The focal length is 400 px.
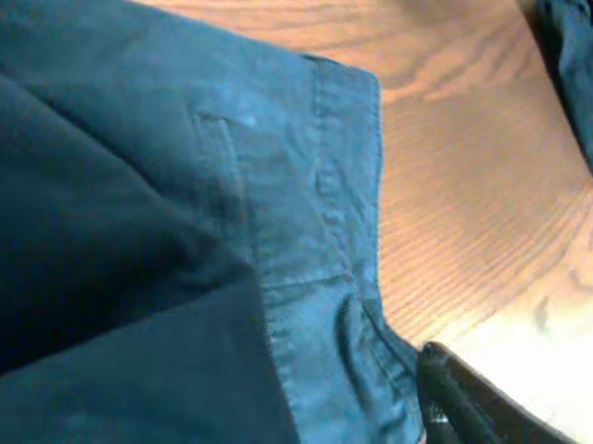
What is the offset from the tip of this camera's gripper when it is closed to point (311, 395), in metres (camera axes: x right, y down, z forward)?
(0.001, 0.036, 0.066)

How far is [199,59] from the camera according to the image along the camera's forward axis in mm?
161

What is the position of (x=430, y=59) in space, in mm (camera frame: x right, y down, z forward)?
(107, -129, 311)

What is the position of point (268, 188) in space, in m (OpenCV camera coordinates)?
(-0.011, -0.014, 0.167)

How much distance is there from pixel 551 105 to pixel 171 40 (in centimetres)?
39.6

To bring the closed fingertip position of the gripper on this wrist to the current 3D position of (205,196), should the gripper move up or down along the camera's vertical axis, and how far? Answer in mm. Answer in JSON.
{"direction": "up", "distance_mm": 43}

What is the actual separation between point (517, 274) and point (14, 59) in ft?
1.07

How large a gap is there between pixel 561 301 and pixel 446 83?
0.684 ft

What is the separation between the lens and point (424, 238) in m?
0.26

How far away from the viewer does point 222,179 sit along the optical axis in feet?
0.52

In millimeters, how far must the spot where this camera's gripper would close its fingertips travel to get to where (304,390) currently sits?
73

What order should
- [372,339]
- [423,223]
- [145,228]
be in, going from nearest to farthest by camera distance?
[145,228]
[372,339]
[423,223]

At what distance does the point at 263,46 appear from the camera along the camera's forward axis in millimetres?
180

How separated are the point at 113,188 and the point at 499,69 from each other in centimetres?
36.1

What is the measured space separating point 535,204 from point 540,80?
0.488 feet

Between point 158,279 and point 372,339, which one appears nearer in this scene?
point 158,279

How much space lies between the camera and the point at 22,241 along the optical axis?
12.0cm

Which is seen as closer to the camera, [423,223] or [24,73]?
[24,73]

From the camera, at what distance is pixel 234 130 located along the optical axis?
16.3 cm

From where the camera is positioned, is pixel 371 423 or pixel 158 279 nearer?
pixel 158 279

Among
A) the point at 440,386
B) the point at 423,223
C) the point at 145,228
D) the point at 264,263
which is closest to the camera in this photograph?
the point at 440,386

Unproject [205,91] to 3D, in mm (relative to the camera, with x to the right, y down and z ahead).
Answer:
(-35, -51, 159)

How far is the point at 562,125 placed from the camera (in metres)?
0.40

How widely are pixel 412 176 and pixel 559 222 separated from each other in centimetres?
18.4

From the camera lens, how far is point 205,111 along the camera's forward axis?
0.516ft

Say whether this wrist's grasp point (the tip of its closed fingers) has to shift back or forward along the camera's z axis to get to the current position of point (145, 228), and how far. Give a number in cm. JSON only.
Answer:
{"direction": "forward", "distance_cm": 4.0}

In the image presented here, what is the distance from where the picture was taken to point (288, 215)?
170 millimetres
